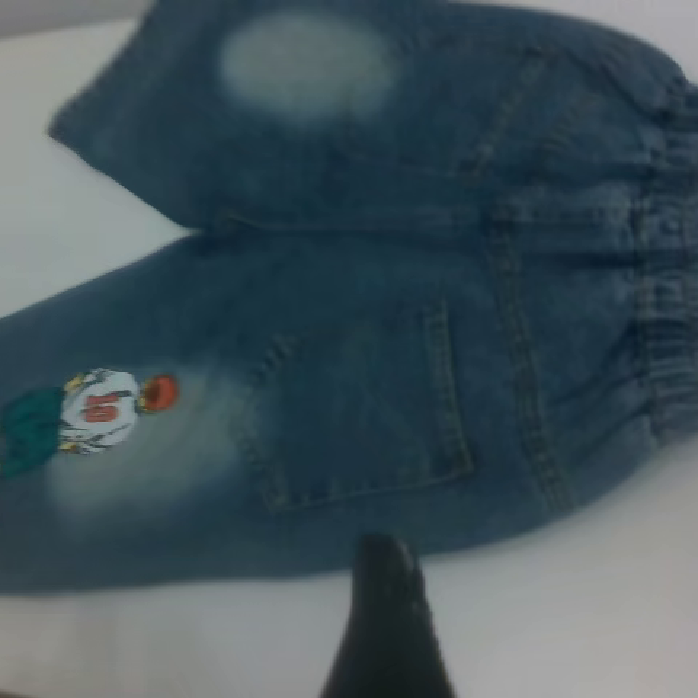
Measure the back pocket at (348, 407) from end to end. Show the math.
Physical size ≈ 12.5 cm
Endpoints: (244, 426), (456, 389)
Apparent size = √((456 - 244)² + (426 - 389)²) = 215 px
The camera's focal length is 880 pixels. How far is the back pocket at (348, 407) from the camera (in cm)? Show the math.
Distance from the camera = focal length · physical size / apparent size = 880 · 12.5 / 215 = 51.2 cm
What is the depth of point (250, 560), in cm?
48.9
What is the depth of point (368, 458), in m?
0.486
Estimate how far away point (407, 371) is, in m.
0.502
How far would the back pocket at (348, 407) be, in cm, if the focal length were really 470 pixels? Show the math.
Distance from the camera = focal length · physical size / apparent size = 470 · 12.5 / 215 = 27.3 cm
